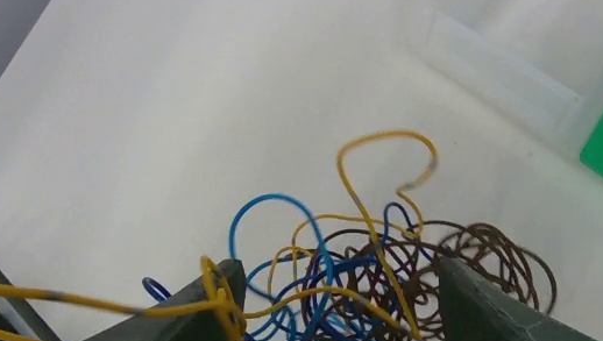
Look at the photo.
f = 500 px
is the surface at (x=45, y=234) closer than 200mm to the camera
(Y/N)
N.
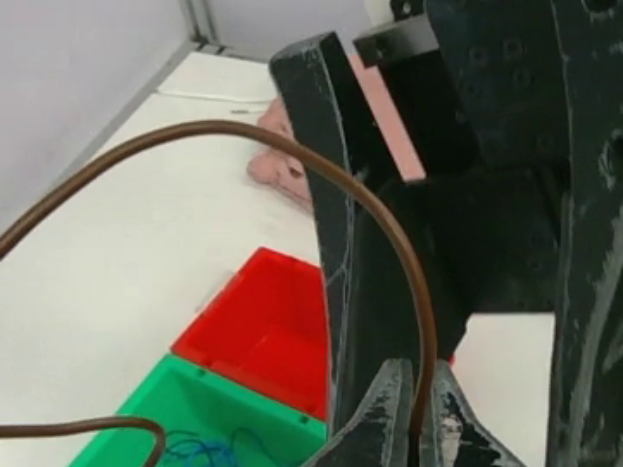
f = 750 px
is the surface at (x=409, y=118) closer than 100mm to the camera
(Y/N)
N.
